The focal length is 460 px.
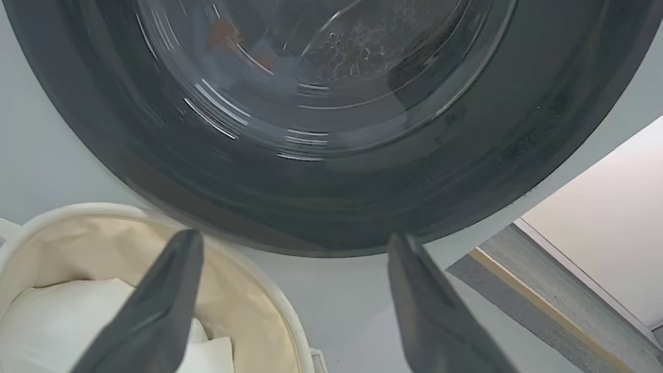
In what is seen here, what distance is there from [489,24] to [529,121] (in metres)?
0.085

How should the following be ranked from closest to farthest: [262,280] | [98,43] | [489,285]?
[98,43]
[262,280]
[489,285]

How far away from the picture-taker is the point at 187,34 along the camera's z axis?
412 millimetres

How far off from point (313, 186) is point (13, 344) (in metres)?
0.311

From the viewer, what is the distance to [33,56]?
37.5 centimetres

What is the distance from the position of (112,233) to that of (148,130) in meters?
0.124

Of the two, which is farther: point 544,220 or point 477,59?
point 544,220

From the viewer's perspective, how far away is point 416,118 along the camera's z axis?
428 mm

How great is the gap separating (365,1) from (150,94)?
20.3 cm

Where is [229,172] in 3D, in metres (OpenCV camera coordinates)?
(-0.096, -0.013, 0.433)

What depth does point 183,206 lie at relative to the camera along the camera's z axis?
439 mm

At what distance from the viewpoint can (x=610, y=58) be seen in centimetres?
34.9

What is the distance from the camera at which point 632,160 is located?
149.0 cm

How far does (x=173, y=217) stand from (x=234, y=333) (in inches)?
7.10

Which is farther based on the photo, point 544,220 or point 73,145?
point 544,220

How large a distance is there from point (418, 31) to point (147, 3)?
0.233m

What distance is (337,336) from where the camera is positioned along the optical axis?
60.9 centimetres

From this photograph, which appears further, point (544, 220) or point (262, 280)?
point (544, 220)

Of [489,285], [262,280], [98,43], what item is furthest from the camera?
[489,285]

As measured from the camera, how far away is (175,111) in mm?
414

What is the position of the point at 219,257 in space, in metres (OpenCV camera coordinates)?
(-0.125, 0.080, 0.511)

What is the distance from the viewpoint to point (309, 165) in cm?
44.3

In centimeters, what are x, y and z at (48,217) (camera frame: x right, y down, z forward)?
(-24.8, 2.8, 39.4)
